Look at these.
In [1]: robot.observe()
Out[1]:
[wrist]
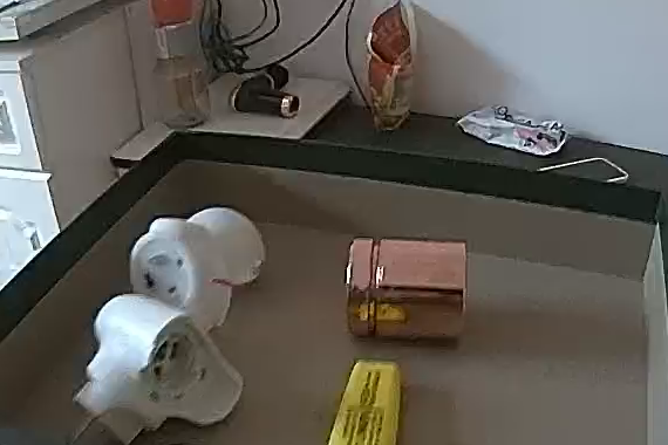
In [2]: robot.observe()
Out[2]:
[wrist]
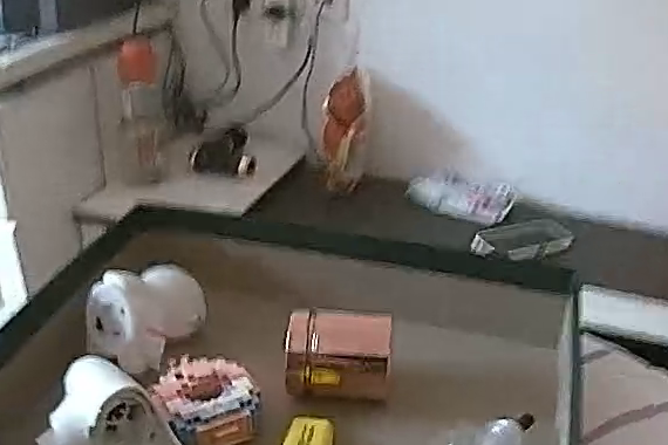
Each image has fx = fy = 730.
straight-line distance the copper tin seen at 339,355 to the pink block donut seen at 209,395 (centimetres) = 6.6
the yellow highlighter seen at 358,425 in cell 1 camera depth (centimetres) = 27.8
